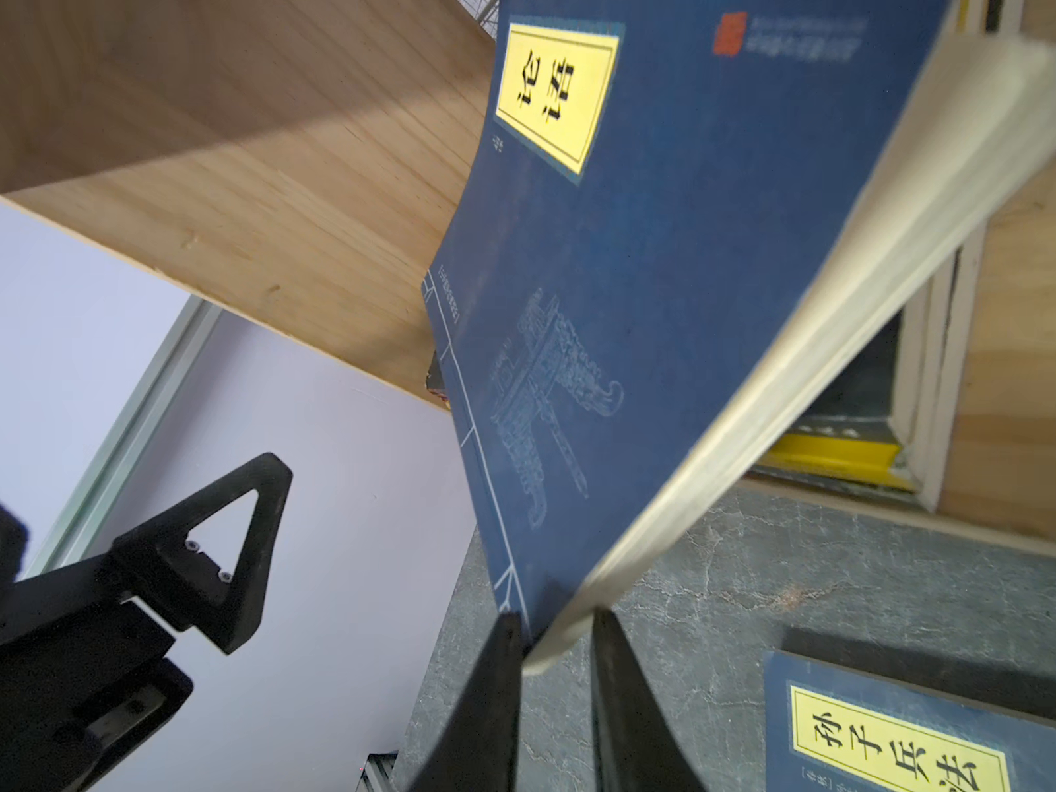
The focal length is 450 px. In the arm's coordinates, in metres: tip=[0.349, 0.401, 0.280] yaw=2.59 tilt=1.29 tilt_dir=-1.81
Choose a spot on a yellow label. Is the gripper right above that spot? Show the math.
Yellow label: at (906, 757)
Going straight down, the gripper lands at: (549, 635)
Error right in the image: about -0.011 m, ignoring height (the point only appears right of the landing spot because of the viewpoint)
Error up in the image: about -0.018 m
Image right, in the arm's axes = (cos(yaw), sin(yaw)) = (cos(2.59), sin(2.59)) = (-0.852, 0.524)
Image up, in the arm's axes = (-sin(yaw), cos(yaw)) = (-0.524, -0.852)
Move = error right * image right + error up * image up = -0.011 * (-0.852, 0.524) + (-0.018) * (-0.524, -0.852) = (0.019, 0.010) m
Goal = tip + move = (0.349, 0.401) + (0.019, 0.010) = (0.368, 0.411) m
Distance to move = sqrt(0.019^2 + 0.010^2) = 0.021 m
Lined up (within 0.02 m)? 0.021 >= 0.02, so no
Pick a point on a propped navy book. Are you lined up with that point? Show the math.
Propped navy book: at (734, 169)
Going straight down, the gripper lands at: (549, 635)
Error right in the image: about 0.071 m
Error up in the image: about 0.053 m
Image right, in the arm's axes = (cos(yaw), sin(yaw)) = (cos(2.59), sin(2.59)) = (-0.852, 0.524)
Image up, in the arm's axes = (-sin(yaw), cos(yaw)) = (-0.524, -0.852)
Move = error right * image right + error up * image up = 0.071 * (-0.852, 0.524) + 0.053 * (-0.524, -0.852) = (-0.088, -0.008) m
Goal = tip + move = (0.349, 0.401) + (-0.088, -0.008) = (0.261, 0.393) m
Distance to move = sqrt((-0.088)^2 + (-0.008)^2) = 0.088 m
Lined up (within 0.02 m)? 0.088 >= 0.02, so no
